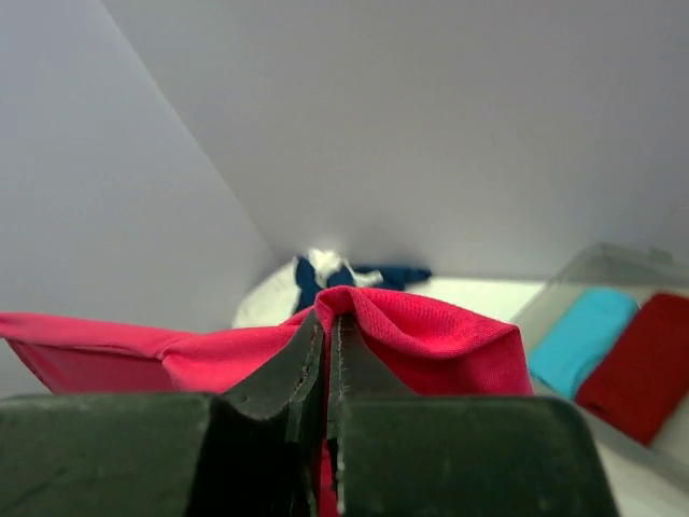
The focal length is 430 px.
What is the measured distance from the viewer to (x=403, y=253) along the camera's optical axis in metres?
0.972

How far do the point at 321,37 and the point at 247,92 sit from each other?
0.212 meters

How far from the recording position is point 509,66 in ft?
1.938

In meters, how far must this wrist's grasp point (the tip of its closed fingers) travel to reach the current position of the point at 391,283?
0.838

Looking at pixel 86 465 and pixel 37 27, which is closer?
pixel 86 465

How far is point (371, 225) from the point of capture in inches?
37.37

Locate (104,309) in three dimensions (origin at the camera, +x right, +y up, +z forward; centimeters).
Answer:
(-47.0, -9.4, 82.1)

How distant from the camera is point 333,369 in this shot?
92mm

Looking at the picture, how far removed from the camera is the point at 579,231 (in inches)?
28.76

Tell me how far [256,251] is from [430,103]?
64.2 cm

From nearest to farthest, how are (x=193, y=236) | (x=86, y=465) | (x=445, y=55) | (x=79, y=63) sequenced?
(x=86, y=465)
(x=445, y=55)
(x=79, y=63)
(x=193, y=236)

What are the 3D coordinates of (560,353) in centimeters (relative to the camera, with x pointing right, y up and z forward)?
(33.5, -14.5, 66.3)

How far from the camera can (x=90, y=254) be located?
798 millimetres

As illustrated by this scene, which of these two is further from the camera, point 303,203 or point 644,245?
point 303,203

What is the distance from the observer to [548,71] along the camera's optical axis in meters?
0.574

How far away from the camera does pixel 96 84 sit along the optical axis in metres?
0.802

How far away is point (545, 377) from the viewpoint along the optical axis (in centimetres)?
64.4

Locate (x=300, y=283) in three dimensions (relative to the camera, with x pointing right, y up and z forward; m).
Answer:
(-0.109, -0.053, 1.013)

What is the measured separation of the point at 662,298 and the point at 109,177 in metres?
0.998

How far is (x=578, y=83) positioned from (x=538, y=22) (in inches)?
3.90

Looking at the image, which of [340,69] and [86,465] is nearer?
[86,465]

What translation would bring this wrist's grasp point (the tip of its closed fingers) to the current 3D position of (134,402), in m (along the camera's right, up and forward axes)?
(-0.012, 0.008, -0.115)

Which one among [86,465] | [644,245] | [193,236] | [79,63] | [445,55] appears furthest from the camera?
[193,236]

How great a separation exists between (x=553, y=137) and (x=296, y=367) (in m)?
0.665

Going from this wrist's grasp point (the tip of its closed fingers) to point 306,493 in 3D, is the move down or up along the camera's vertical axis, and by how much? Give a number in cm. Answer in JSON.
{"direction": "down", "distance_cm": 1.9}

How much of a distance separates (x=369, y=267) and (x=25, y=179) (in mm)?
709

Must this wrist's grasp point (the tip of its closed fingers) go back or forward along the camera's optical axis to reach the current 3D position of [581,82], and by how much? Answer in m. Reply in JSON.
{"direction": "forward", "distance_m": 0.416}
